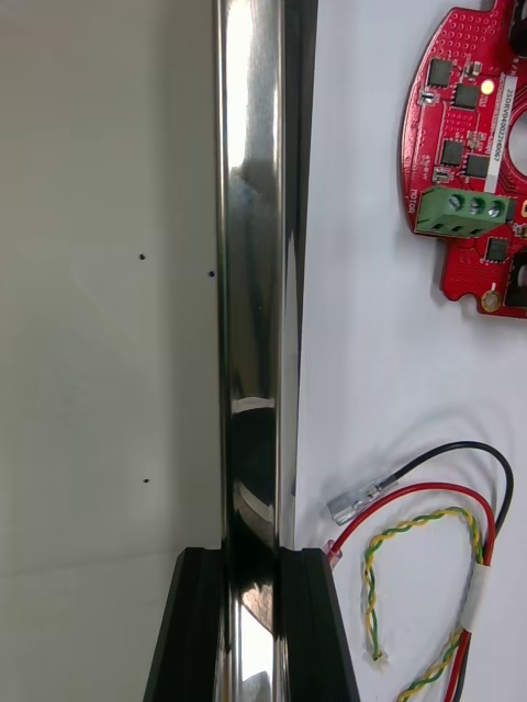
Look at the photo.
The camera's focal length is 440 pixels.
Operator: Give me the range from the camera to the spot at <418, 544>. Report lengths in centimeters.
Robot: 16.1 cm
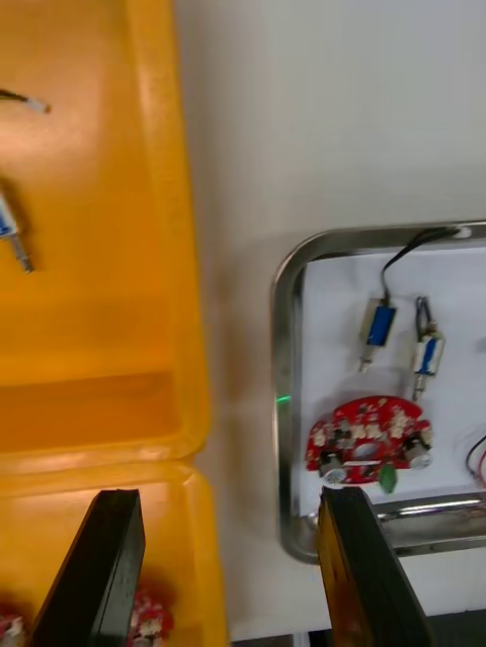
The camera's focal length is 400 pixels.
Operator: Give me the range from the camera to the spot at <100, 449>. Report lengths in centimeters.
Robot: 20.4 cm
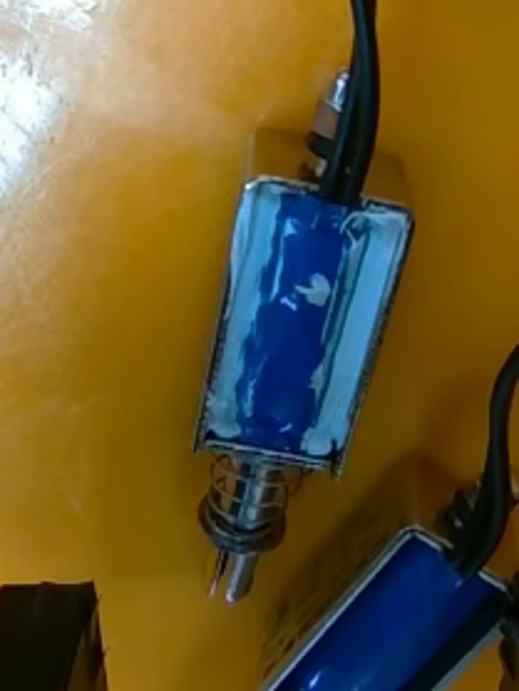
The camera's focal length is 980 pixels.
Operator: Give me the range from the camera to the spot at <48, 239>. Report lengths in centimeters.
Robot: 10.4 cm
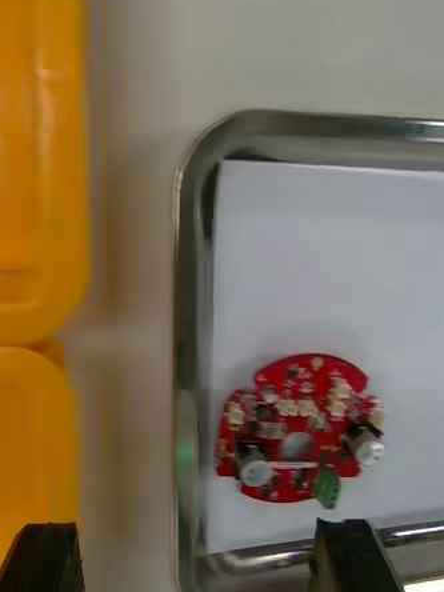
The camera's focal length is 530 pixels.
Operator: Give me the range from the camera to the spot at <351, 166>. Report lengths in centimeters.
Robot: 27.7 cm
